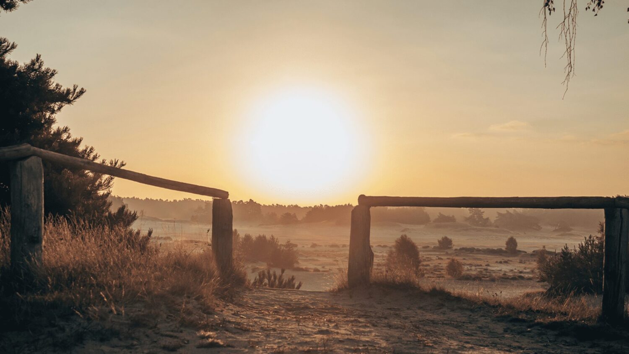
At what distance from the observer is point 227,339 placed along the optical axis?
17.1 feet

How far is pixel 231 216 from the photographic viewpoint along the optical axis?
857 centimetres

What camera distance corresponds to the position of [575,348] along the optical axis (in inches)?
217

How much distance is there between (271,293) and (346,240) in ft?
156

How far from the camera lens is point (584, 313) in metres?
6.74

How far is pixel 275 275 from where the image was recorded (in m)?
12.9

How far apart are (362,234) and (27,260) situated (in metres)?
5.61

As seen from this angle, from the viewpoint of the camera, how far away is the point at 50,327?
15.0ft

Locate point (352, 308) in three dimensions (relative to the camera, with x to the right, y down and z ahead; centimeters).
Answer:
(62, 217, 775)

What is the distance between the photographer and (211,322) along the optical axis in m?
5.60

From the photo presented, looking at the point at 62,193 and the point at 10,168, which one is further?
the point at 62,193

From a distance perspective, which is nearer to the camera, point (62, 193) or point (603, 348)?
point (603, 348)

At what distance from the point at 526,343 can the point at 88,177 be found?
39.3 ft

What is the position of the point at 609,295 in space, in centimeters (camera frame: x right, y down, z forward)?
(416, 167, 660)

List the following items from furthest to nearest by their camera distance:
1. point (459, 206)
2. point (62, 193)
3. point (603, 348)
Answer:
point (62, 193), point (459, 206), point (603, 348)

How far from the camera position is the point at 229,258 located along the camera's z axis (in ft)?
27.7

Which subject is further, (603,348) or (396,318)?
(396,318)

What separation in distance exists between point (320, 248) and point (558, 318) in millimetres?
39282

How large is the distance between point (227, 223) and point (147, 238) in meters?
2.89

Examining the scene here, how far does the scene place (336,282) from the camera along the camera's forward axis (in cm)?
953

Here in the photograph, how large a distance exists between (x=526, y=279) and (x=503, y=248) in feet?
97.2

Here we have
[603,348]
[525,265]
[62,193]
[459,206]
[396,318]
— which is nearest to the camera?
[603,348]

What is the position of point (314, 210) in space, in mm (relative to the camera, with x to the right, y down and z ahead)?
(-36, 5666, 79750)
